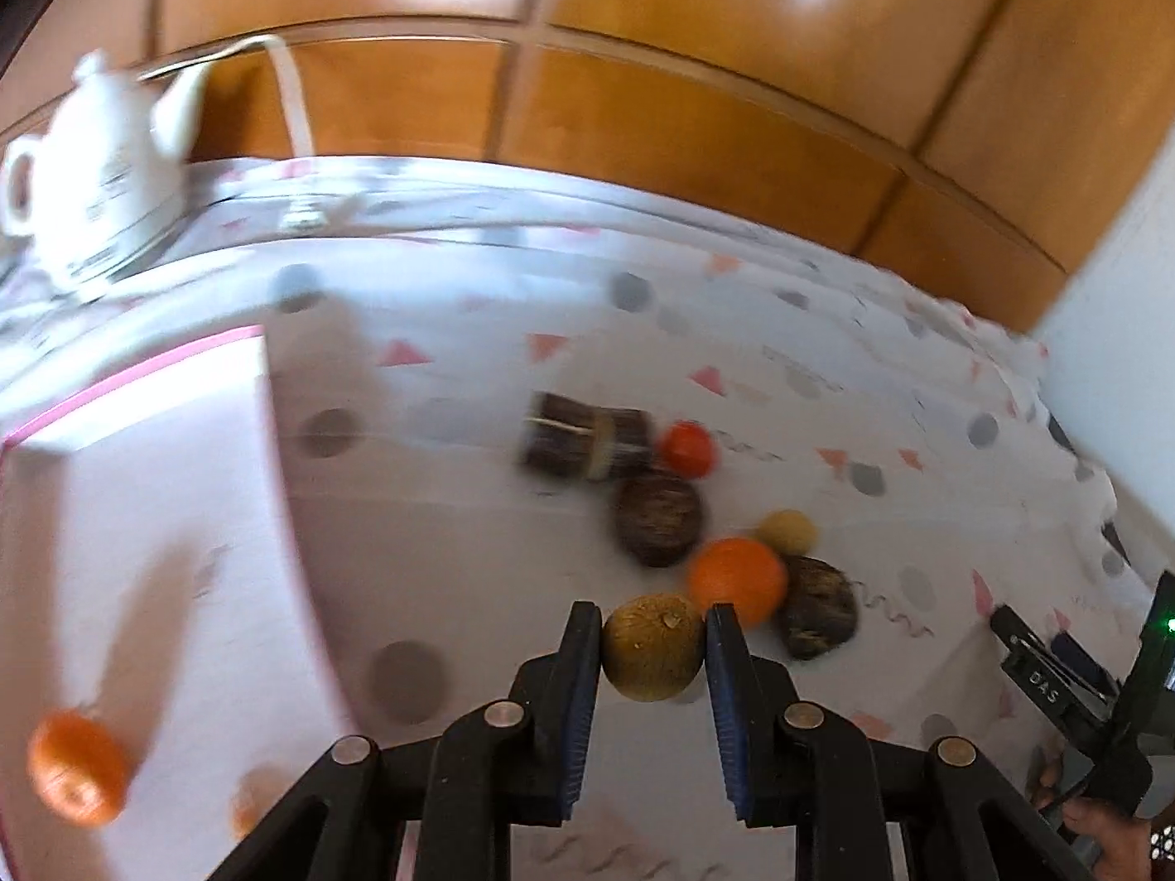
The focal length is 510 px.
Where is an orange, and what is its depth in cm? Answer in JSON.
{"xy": [739, 580], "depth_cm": 19.8}
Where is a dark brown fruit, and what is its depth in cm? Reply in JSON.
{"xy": [820, 608], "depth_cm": 21.1}
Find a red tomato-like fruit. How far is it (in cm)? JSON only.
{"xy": [686, 445], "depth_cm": 24.8}
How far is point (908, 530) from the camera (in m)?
0.295
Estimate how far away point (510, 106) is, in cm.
33.0
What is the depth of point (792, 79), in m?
0.331
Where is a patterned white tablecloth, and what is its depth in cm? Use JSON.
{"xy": [820, 421], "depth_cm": 33.2}
